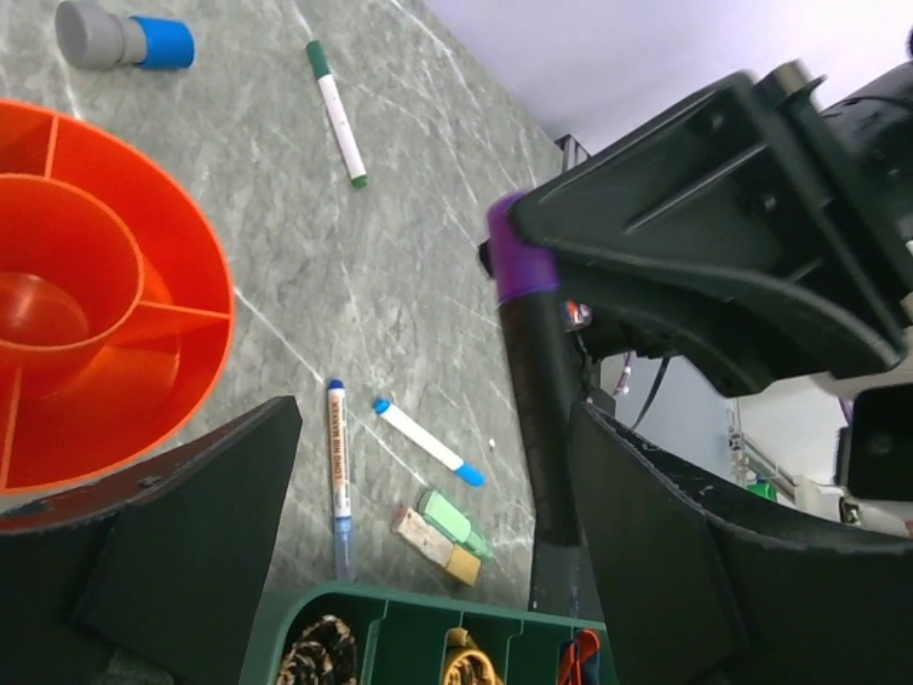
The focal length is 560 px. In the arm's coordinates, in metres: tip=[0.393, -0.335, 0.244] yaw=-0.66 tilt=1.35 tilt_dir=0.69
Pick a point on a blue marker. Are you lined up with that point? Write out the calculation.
Blue marker: pixel (340, 471)
Where the gripper would land if lowered vertically: (157, 486)
Offset right in the image ≈ 0.111 m
Offset up in the image ≈ 0.022 m
Image right, in the arm's axes = (cos(yaw), sin(yaw)) = (cos(-0.66), sin(-0.66)) = (0.790, -0.613)
Image up, in the arm's axes = (-sin(yaw), cos(yaw)) = (0.613, 0.790)
Move = offset right * image right + offset up * image up = 0.111 * (0.790, -0.613) + 0.022 * (0.613, 0.790) = (0.101, -0.051) m
Target = tip + move = (0.393, -0.335) + (0.101, -0.051) = (0.494, -0.386) m
Length of the move = sqrt(0.101^2 + (-0.051)^2) = 0.113 m
Lined up (within 0.02 m)? 0.113 >= 0.02, so no
